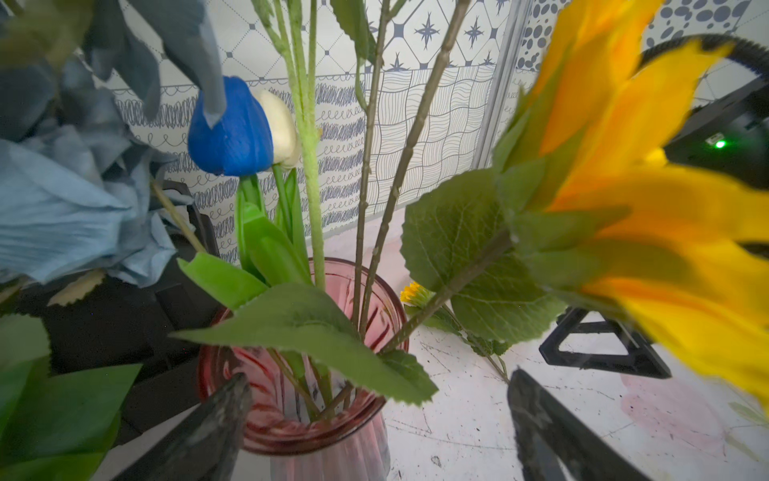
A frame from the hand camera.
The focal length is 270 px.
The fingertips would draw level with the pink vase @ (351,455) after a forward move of 2.7 cm.
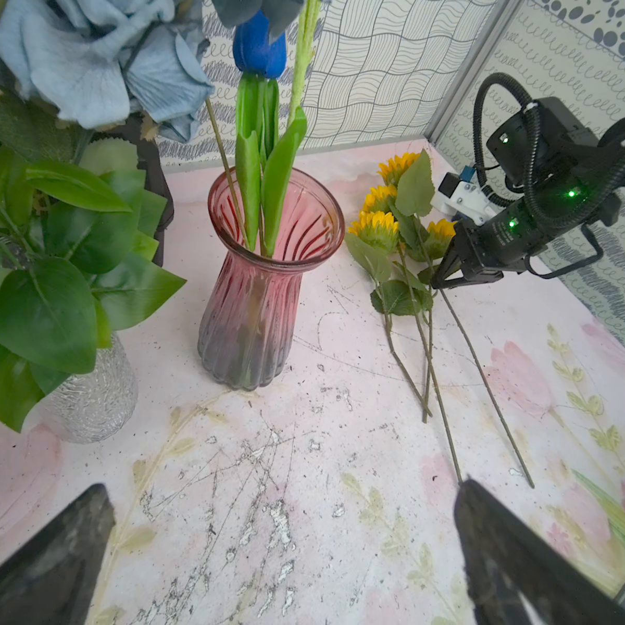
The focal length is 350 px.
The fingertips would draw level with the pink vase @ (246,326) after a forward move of 20.5 cm.
